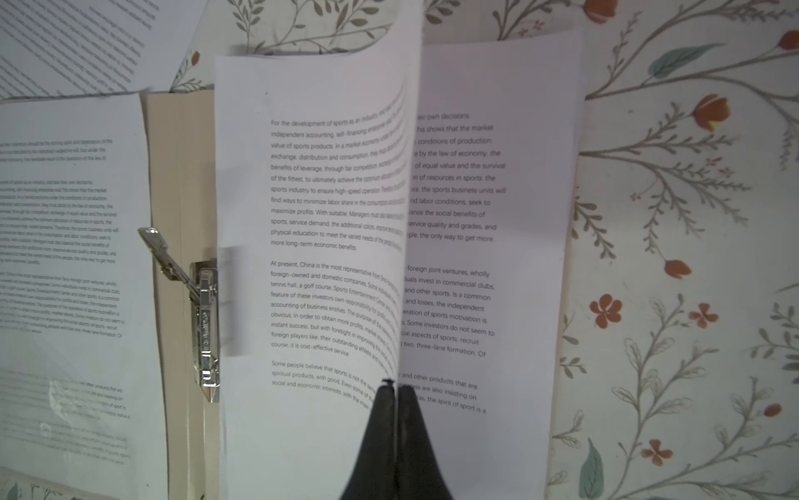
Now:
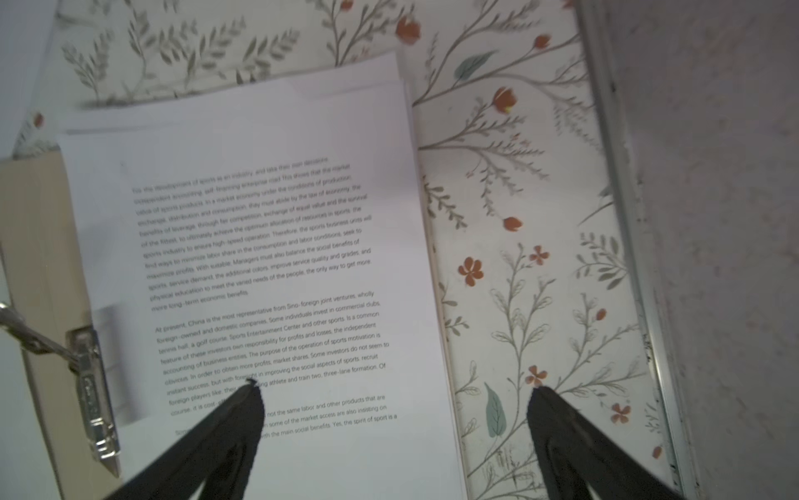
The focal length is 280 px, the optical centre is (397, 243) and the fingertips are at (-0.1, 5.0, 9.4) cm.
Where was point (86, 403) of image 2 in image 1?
[200, 334]
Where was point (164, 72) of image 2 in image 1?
[313, 24]
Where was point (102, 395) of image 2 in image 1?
[213, 329]
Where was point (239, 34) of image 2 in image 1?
out of view
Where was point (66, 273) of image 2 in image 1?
[200, 207]
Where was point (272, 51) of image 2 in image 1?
[429, 13]
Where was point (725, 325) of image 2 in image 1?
out of view
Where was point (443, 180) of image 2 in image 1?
[599, 197]
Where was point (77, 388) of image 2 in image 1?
[193, 316]
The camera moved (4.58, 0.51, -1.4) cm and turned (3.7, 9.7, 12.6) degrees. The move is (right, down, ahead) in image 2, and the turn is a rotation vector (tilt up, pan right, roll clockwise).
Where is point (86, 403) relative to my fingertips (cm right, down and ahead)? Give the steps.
In image 1: (200, 334)
Lens distortion: small
With the camera's turn undone = (200, 334) rotated by (-3.7, -9.7, -12.6) degrees = (144, 424)
Shift in x = 144 - 86 = 58 px
Pixels from centre = 144 - 397 = -253 px
Depth = (focal length * move right - pixels from centre * move ahead) / shift = (280 * 4.58 - (-253) * (-1.4)) / 58 = (1282.4 - 354.2) / 58 = 928.2 / 58 = 16.0 cm
Right of the camera ≈ -17.8 cm
Down from the camera ≈ 8.6 cm
Offset = (right, down, depth) - fingertips = (-17.8, 8.6, 16.0) - (-0.1, 5.0, 9.4) = (-17.7, 3.6, 6.6) cm
Would closing now pinch that exact spot? no
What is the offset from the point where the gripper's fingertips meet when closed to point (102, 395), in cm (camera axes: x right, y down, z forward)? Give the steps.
In image 1: (213, 329)
Lens distortion: small
With the camera's turn undone = (213, 329) rotated by (-3.7, -9.7, -12.6) degrees = (160, 413)
Shift in x = 160 - 102 = 58 px
Pixels from centre = 160 - 397 = -237 px
Depth = (focal length * move right - pixels from centre * move ahead) / shift = (280 * 4.58 - (-237) * (-1.4)) / 58 = (1282.4 - 331.8) / 58 = 950.6 / 58 = 16.4 cm
Right of the camera ≈ -17.3 cm
Down from the camera ≈ 8.4 cm
Offset = (right, down, depth) - fingertips = (-17.3, 8.4, 16.4) - (-0.1, 5.0, 9.4) = (-17.2, 3.4, 7.0) cm
Would closing now pinch that exact spot? no
